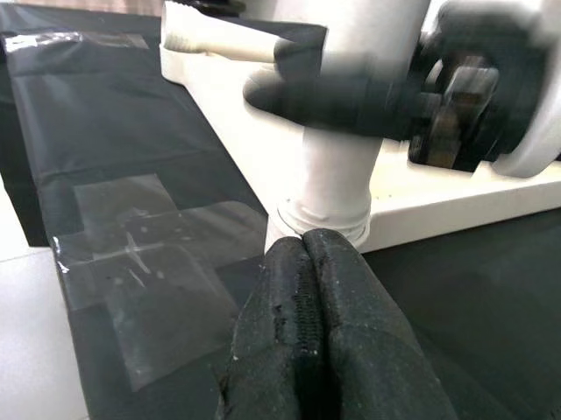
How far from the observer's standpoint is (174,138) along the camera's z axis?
12.02 inches

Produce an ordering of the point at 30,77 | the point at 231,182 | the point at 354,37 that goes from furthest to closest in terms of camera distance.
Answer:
the point at 30,77
the point at 231,182
the point at 354,37

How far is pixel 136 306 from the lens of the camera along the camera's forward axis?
16.4cm

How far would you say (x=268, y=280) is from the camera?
2.79 inches

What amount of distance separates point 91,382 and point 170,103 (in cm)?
29.1

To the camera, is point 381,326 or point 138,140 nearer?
point 381,326

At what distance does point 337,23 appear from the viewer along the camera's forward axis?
131 millimetres

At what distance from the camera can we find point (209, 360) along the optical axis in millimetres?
147

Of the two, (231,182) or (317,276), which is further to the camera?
(231,182)

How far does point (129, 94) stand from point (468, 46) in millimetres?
335

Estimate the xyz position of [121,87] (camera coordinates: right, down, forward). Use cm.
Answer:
(-17.5, -13.2, 37.9)

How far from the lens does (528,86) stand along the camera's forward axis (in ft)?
0.38

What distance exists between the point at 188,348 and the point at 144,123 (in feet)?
0.77

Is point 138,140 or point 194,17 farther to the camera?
point 194,17

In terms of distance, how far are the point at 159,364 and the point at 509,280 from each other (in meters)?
0.22

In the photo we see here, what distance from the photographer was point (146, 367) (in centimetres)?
14.1

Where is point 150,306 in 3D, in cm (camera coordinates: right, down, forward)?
(-6.3, 4.4, 16.6)

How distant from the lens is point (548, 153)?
0.396ft

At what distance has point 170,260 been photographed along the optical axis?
0.635 feet

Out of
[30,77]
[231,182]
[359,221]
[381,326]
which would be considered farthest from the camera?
[30,77]

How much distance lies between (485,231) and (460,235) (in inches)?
1.14

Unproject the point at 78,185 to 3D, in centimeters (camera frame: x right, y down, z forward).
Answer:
(-13.5, -1.7, 23.2)

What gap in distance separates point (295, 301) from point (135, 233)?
0.548 ft
